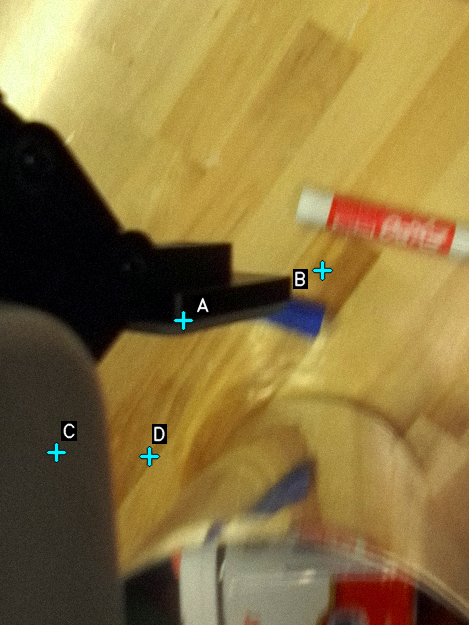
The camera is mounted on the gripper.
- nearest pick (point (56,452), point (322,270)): Point (56,452)
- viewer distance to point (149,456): 0.422 metres
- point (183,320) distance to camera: 0.111 metres
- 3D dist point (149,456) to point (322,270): 0.155 metres
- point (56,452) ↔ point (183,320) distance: 0.040 metres
